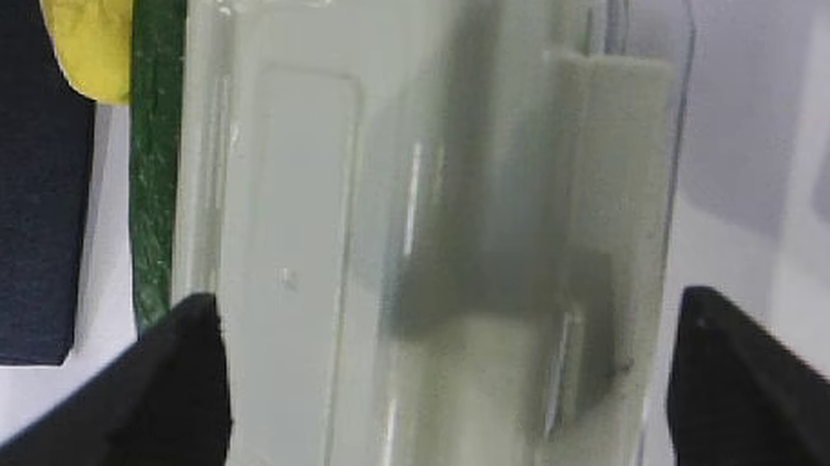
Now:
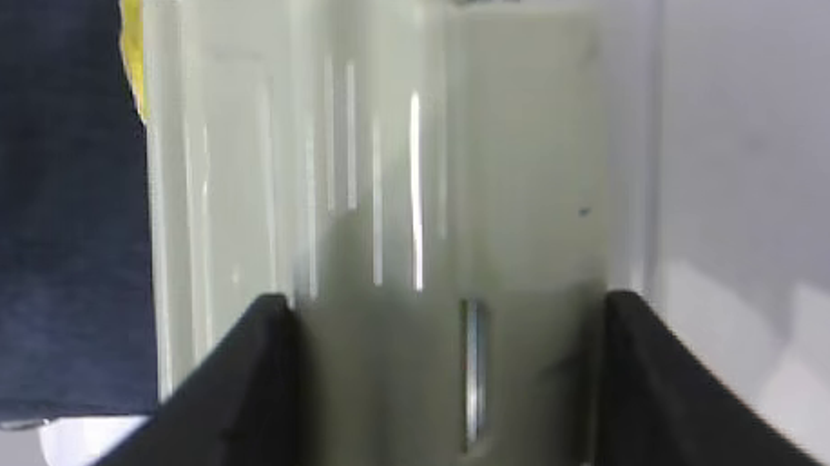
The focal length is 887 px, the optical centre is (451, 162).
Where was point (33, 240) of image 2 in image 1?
out of view
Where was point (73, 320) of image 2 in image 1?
out of view
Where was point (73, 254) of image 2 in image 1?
out of view
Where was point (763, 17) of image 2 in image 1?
[685, 18]
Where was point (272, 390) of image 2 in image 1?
on the gripper
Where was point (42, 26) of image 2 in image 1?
out of view
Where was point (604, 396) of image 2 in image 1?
on the gripper
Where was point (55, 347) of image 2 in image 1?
out of view
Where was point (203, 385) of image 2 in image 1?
on the gripper
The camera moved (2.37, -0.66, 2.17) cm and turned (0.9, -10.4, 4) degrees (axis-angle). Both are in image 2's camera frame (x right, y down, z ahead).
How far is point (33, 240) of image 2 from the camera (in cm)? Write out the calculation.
Same point in image 1: out of view, so can't triangulate
Depth ≈ 30.9 cm
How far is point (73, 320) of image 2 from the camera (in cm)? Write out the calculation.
Same point in image 1: out of view, so can't triangulate
Depth ≈ 32.8 cm
